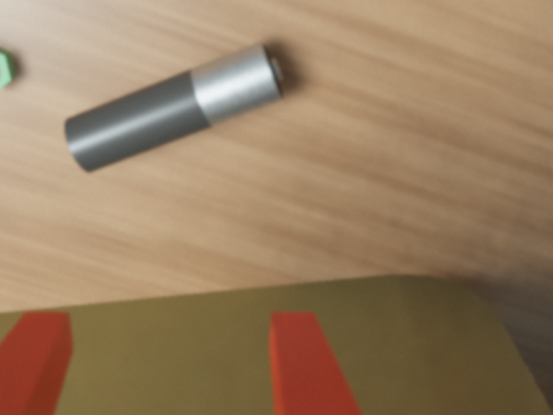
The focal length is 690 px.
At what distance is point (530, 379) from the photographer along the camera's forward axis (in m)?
0.163

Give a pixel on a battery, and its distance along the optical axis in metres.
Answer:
(174,108), 0.153 metres

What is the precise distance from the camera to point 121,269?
0.185 metres

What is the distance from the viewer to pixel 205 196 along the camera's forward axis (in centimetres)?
17.7

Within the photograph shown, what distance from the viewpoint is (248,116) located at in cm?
16.9

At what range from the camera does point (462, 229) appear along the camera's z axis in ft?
0.599

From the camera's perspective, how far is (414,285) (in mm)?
183

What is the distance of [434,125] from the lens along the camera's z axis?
0.171 metres

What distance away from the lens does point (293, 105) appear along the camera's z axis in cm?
16.8
